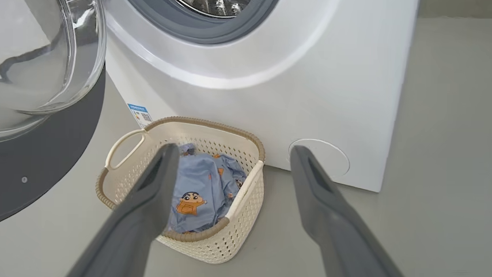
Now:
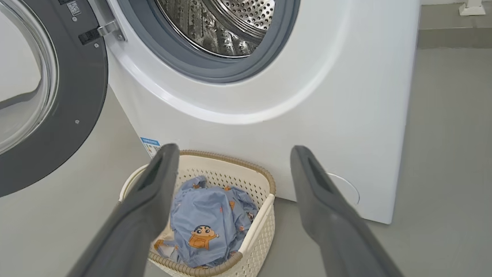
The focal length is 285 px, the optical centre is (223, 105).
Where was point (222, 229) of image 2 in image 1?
[210, 196]
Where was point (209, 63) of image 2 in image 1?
[198, 23]
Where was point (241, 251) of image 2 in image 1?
[228, 217]
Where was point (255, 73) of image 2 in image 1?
[246, 32]
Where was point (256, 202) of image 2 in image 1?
[245, 169]
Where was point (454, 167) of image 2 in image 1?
[446, 136]
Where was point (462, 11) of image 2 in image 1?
out of view
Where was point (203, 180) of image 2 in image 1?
[192, 148]
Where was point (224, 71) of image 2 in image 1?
[213, 31]
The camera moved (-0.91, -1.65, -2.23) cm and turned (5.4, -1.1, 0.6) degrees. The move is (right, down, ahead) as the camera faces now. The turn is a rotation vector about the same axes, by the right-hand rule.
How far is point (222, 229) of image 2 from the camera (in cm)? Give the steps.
Match in image 1: (210, 196)
Lens distortion: small
Without the rotation = (210, 196) rotated by (-5.4, 1.1, -0.6) degrees = (216, 227)
Shift in x = 216 − 222 = -6 px, too small to triangulate
Depth ≈ 49.4 cm
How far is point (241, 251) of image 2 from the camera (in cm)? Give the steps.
Match in image 1: (228, 217)
Lens distortion: small
Without the rotation = (228, 217) rotated by (-5.4, 1.1, -0.6) degrees = (235, 249)
Shift in x = 235 − 241 = -6 px, too small to triangulate
Depth ≈ 38.3 cm
